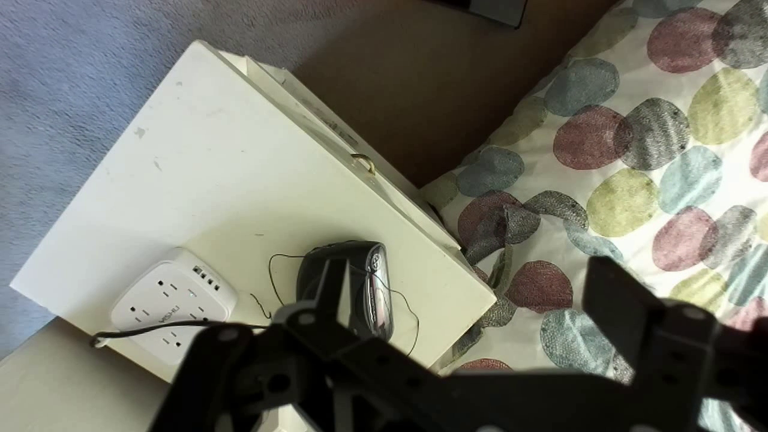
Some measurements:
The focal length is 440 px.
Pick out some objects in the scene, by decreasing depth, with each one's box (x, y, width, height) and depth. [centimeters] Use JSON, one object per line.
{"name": "polka dot bedding", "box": [422, 0, 346, 382], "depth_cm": 80.9}
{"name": "black plastic object", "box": [296, 241, 98, 99], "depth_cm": 48.8}
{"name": "white nightstand", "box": [11, 42, 484, 325], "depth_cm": 48.5}
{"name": "white power strip", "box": [110, 248, 128, 117], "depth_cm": 48.1}

